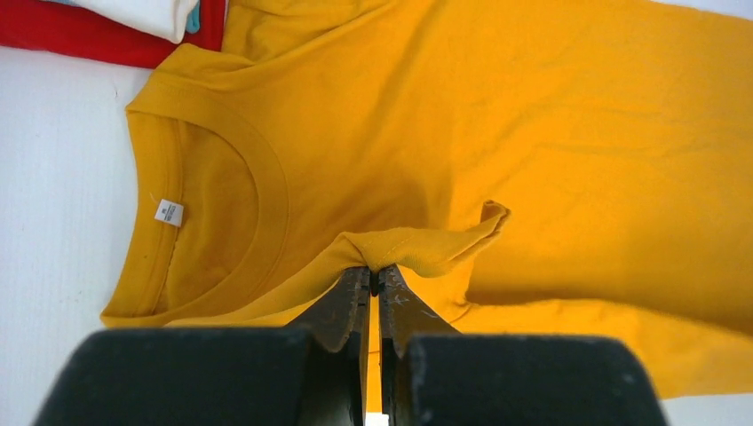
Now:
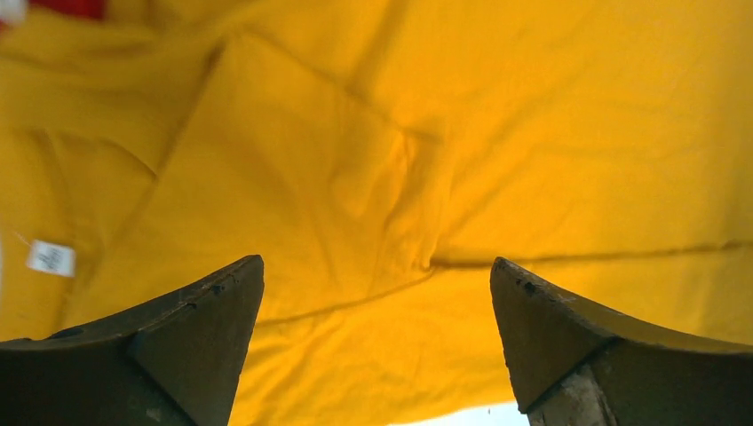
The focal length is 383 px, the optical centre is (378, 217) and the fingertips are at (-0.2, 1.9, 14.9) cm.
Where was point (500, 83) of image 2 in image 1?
[502, 93]
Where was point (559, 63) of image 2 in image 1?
[552, 77]
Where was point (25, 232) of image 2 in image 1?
[156, 193]
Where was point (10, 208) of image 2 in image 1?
[149, 176]
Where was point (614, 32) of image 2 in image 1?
[597, 53]
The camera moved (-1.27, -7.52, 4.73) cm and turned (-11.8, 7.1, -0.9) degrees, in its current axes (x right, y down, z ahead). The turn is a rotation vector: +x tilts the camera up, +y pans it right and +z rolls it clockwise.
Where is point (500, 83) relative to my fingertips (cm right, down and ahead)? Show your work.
Same point in image 1: (502, 93)
Lens distortion: small
With the camera's turn undone = (502, 93) rotated by (11.8, -7.1, 0.9) degrees = (463, 6)
Parallax in y = 6 - 83 = -77 px
Pixels from centre = 6 - 217 = -211 px
Depth = (focal length × move down - pixels from centre × move ahead) / parallax = (383 × (-7.52) - (-211) × 4.73) / (-77) = (-2880.16 - (-998.03)) / (-77) = -1882.13 / (-77) = 24.4 cm
Right of the camera = (x - centre x) × depth / focal length = (500 - 378) × 24.4 / 383 = 7.8 cm
Down from the camera = (y - centre y) × depth / focal length = (83 - 217) × 24.4 / 383 = -8.5 cm
Offset = (right, down, depth) - fingertips = (7.8, -8.5, 24.4) - (-0.2, 1.9, 14.9) = (8.0, -10.4, 9.5) cm
If I closed now, would that point be between the fingertips? no
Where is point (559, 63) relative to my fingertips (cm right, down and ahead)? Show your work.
Same point in image 1: (552, 77)
Lens distortion: small
With the camera's turn undone = (552, 77) rotated by (11.8, -7.1, 0.9) degrees = (515, -8)
Parallax in y = -8 - 63 = -71 px
Pixels from centre = -8 - 217 = -225 px
Depth = (focal length × move down - pixels from centre × move ahead) / parallax = (383 × (-7.52) - (-225) × 4.73) / (-71) = (-2880.16 - (-1064.25)) / (-71) = -1815.91 / (-71) = 25.6 cm
Right of the camera ≈ 12.3 cm
Down from the camera ≈ -10.4 cm
Offset = (right, down, depth) - fingertips = (12.3, -10.4, 25.6) - (-0.2, 1.9, 14.9) = (12.5, -12.3, 10.7) cm
If I closed now, would that point be between the fingertips? no
